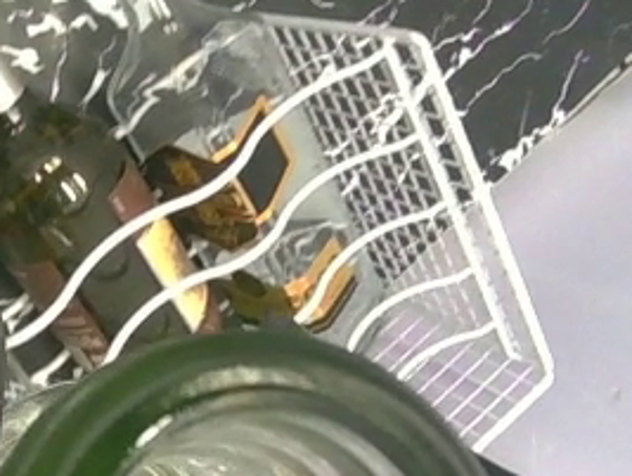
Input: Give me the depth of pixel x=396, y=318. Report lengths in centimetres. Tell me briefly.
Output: 48.4 cm, roughly.
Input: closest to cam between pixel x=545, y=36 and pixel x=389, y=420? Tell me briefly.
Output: That's pixel x=389, y=420.
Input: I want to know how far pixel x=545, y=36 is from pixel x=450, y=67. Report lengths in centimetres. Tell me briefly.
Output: About 8.3 cm apart.
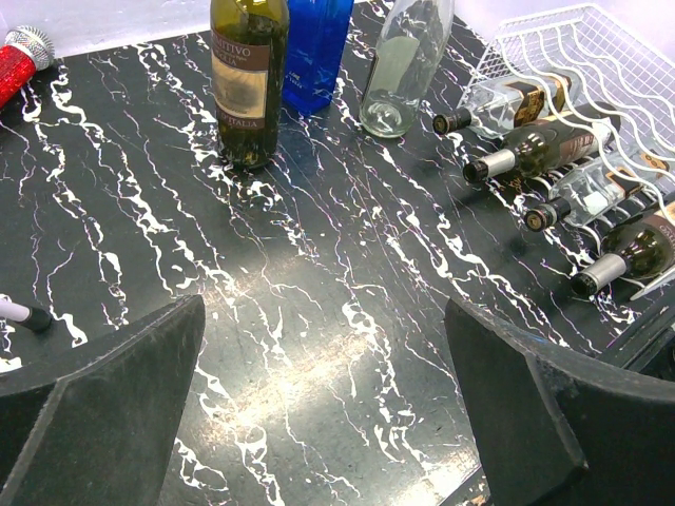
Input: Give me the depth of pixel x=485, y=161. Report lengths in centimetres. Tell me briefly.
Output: 51.6 cm, roughly.
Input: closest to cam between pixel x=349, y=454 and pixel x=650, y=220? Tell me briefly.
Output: That's pixel x=349, y=454.
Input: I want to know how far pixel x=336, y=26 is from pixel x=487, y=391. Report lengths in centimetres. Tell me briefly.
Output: About 50.1 cm apart.
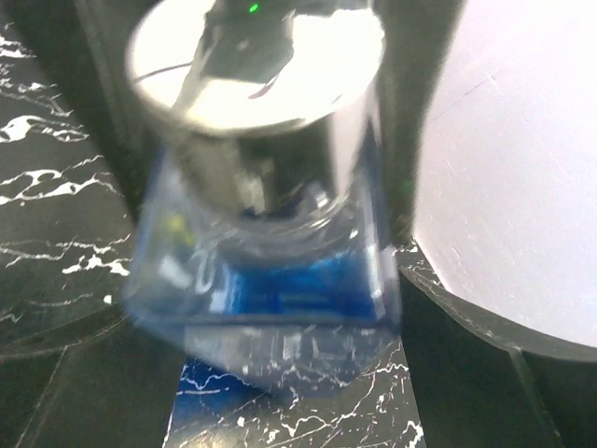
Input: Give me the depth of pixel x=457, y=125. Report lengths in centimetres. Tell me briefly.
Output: 58.6 cm, roughly.
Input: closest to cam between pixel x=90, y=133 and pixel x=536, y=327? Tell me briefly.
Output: That's pixel x=90, y=133.
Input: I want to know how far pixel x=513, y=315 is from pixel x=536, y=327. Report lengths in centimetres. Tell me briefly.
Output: About 3.3 cm apart.
